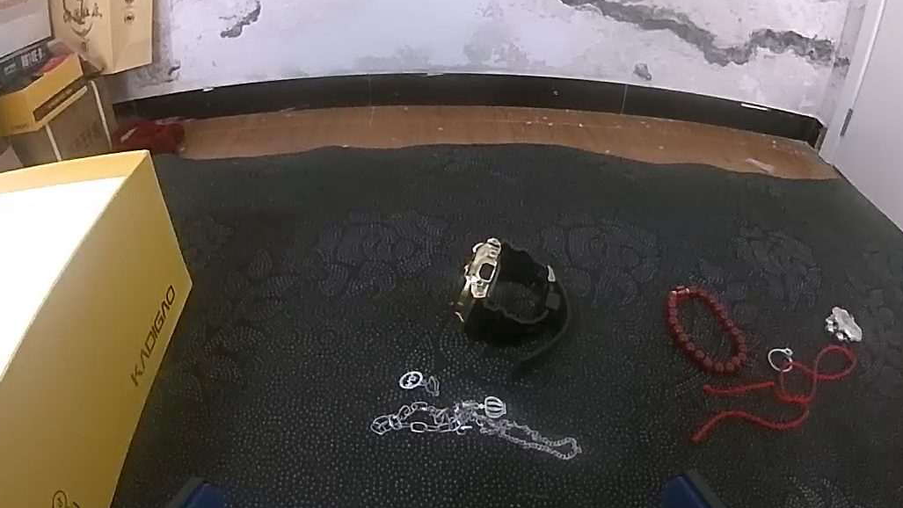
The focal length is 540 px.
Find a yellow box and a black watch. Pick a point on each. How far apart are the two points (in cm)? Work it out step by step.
Yellow box: at (72, 286), depth: about 20.7 cm
Black watch: at (487, 322), depth: about 29.9 cm
Offset in the image plane: about 19.7 cm
Depth offset = 29.9 - 20.7 = 9.2 cm
Total distance = sqrt(offset in the image plane^2 + depth offset^2) = sqrt(19.7^2 + 9.2^2) = 21.7 cm
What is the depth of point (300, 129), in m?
1.47
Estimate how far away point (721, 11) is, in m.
1.31
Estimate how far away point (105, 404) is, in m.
0.23
